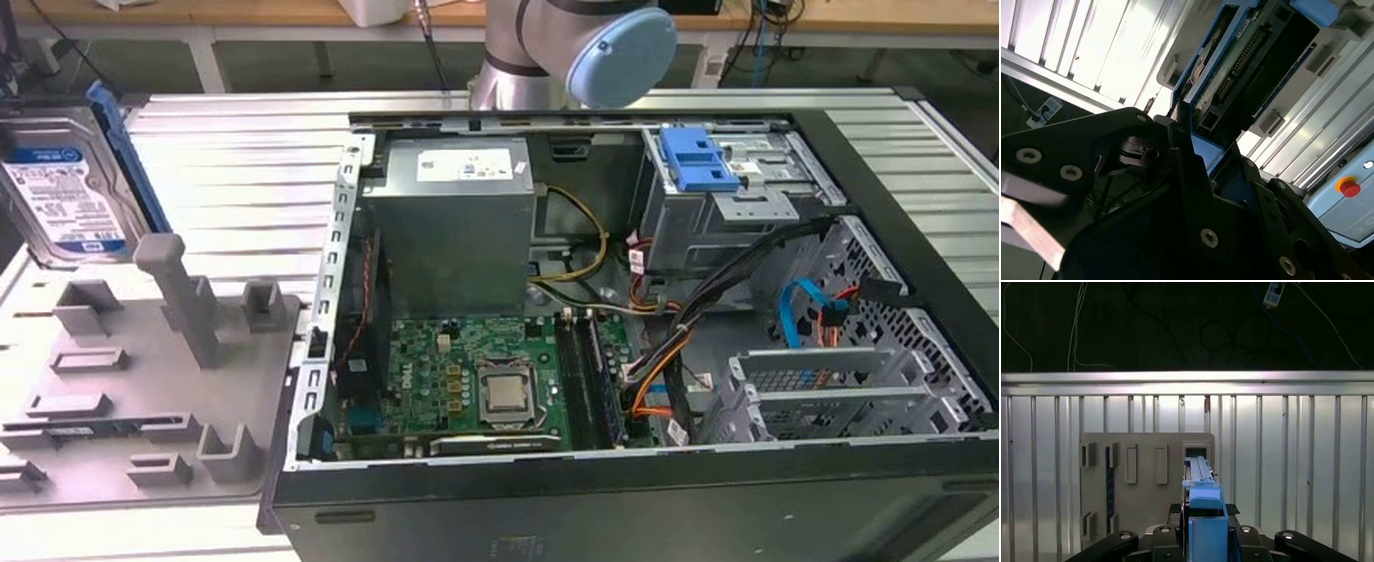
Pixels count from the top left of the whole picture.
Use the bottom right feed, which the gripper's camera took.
Question: What's the distance from my viewpoint to the spot at pixel <1341, 463>? Answer in a sentence.
Answer: In this image, the depth of the spot at pixel <1341, 463> is roughly 35.3 cm.

Question: Guess how far the fixture plate located at <1146, 468> is from the lens. Answer in a sentence.
Answer: The distance from the camera to the fixture plate located at <1146, 468> is 35.5 cm.

Question: Which of these two is further from the camera: the disk located at <1202, 486>, the ribbed metal table located at <1292, 457>? Answer in a sentence.
Answer: Of the disk located at <1202, 486> and the ribbed metal table located at <1292, 457>, the camera is farther from the ribbed metal table.

Question: If you measured straight from the spot at pixel <1103, 544> to the ribbed metal table located at <1292, 457> with a ruler, what would you get? Answer in a sentence.
Answer: The straight-line distance between the spot at pixel <1103, 544> and the ribbed metal table located at <1292, 457> is 32.3 cm.

Question: What's the distance from my viewpoint to the spot at pixel <1066, 540>? Answer in a sentence.
Answer: Along the camera's viewing axis, the spot at pixel <1066, 540> is 37.0 cm out.

